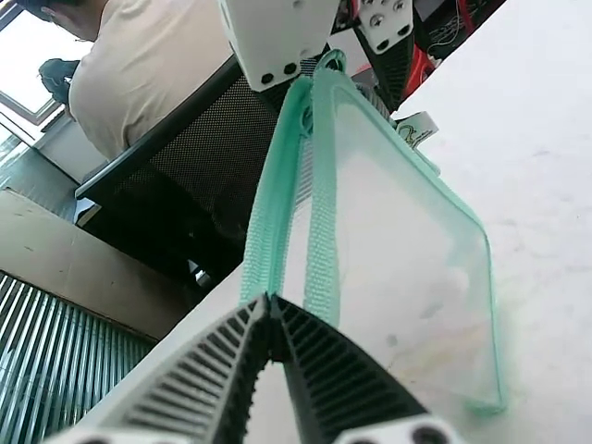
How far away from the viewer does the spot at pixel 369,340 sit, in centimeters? 28.2
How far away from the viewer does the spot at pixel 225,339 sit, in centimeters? 10.2
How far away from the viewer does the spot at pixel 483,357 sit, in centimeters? 24.3
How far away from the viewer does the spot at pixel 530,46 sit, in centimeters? 34.2
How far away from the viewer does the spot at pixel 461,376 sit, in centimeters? 24.3
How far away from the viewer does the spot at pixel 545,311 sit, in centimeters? 23.6
